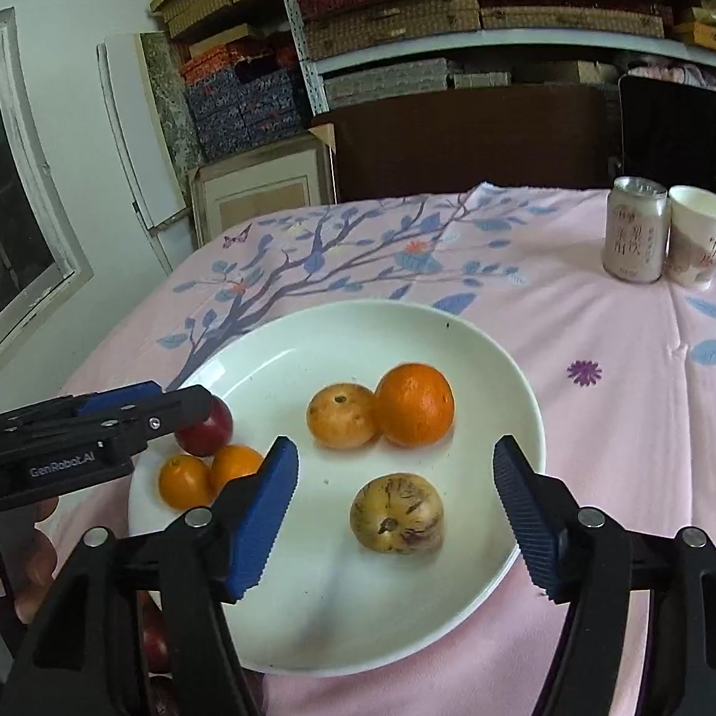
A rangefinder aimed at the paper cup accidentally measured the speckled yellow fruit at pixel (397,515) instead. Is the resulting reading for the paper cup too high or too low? too low
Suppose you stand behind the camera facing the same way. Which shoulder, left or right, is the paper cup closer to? right
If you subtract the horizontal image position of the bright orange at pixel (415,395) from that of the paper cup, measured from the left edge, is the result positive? yes
